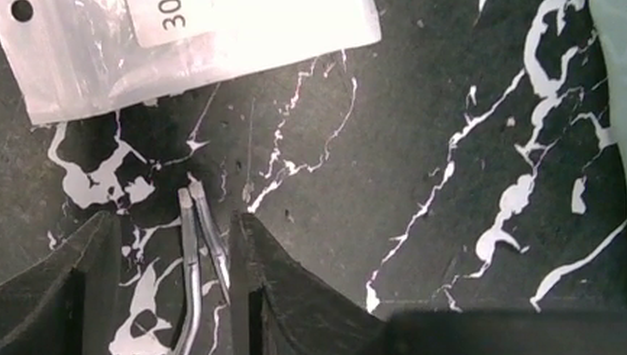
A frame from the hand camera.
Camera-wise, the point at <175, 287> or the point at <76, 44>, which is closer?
The point at <76, 44>.

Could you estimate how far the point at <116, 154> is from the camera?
~16.4 centimeters.

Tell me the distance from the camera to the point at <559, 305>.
~21.2 centimeters.

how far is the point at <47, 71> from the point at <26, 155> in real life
~2.5 centimeters.

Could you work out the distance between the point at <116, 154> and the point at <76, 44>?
~3.2 centimeters.

